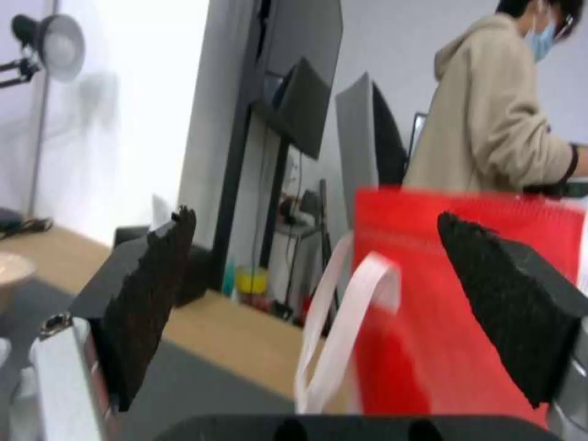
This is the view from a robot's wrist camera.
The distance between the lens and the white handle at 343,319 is 20.5 centimeters.
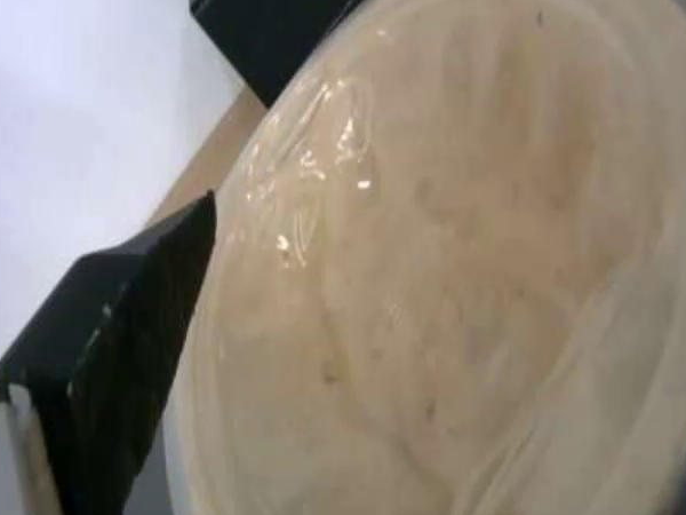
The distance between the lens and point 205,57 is 57.5 centimeters.
